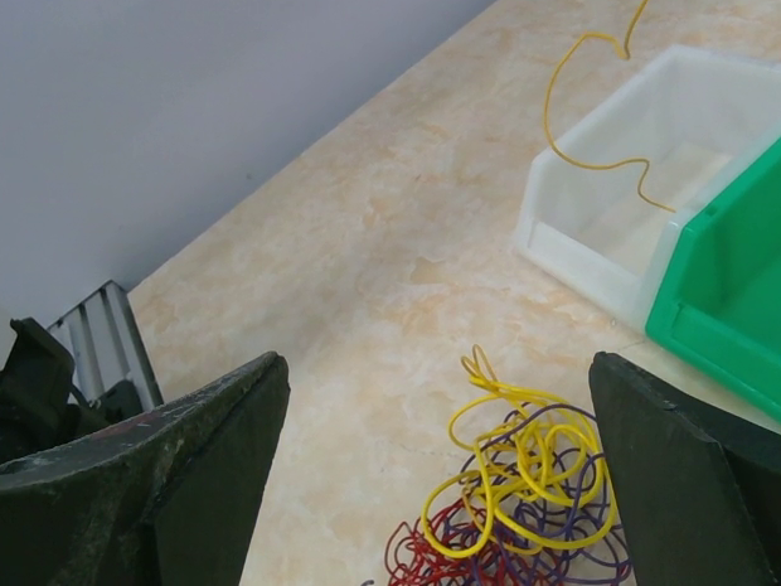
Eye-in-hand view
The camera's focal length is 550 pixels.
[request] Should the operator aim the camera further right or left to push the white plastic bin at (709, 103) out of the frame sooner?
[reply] left
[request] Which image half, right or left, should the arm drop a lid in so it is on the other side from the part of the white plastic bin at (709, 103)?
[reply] left
